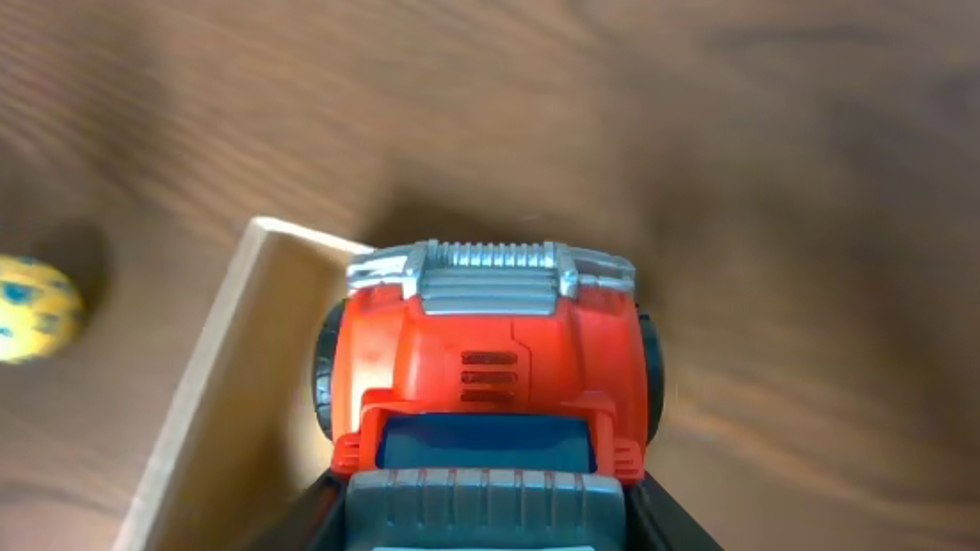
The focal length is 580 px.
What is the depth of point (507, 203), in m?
0.363
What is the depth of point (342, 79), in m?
0.389
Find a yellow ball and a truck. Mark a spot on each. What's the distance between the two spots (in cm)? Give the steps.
Yellow ball: pixel (8, 311), depth ≈ 32.9 cm
Truck: pixel (484, 516), depth ≈ 7.5 cm
Offset in the image plane ≈ 27.4 cm
Depth offset = 32.9 - 7.5 = 25.4 cm
Straight-line distance = sqrt(offset in the image plane^2 + depth offset^2) = sqrt(27.4^2 + 25.4^2) = 37.4 cm
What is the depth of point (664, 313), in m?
0.343
